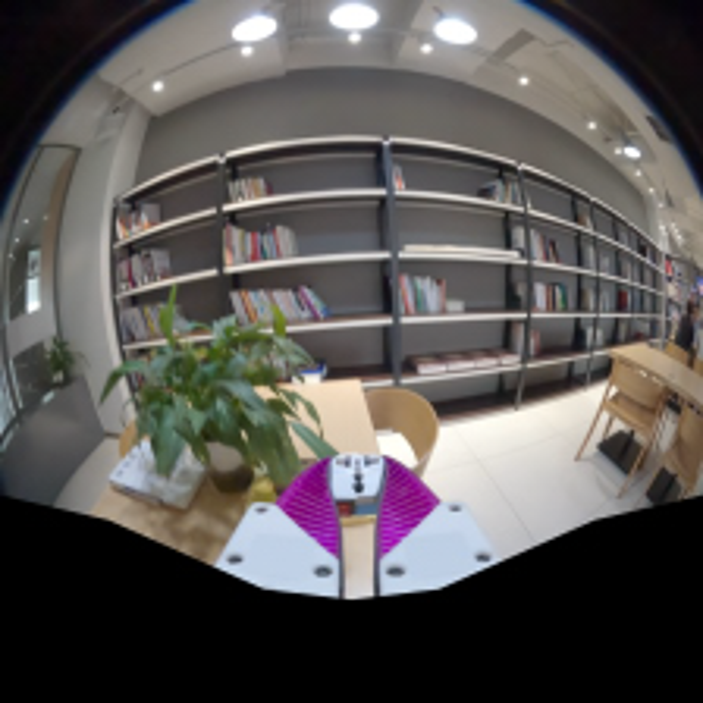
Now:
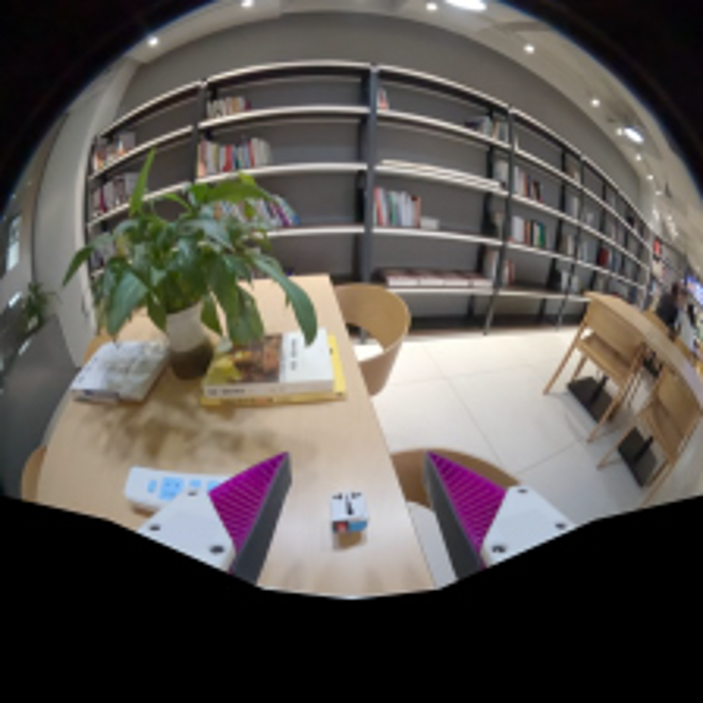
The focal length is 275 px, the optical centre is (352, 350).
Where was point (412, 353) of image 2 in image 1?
[446, 438]
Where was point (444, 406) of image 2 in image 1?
[477, 489]
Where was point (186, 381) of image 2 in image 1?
[227, 494]
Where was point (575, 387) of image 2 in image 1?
[606, 446]
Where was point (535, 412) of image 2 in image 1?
[566, 480]
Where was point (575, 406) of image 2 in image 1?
[606, 465]
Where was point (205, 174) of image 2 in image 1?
[233, 262]
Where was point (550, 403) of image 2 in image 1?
[582, 468]
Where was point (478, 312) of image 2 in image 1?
[508, 387]
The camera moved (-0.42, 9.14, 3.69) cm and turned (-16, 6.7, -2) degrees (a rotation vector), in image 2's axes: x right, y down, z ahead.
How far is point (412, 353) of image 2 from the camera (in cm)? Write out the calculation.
Match in image 1: (446, 438)
Lens distortion: too large to triangulate
Depth by eye ~ 191.1 cm
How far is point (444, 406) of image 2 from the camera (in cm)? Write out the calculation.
Match in image 1: (477, 489)
Lens distortion: too large to triangulate
Depth by eye ~ 146.4 cm
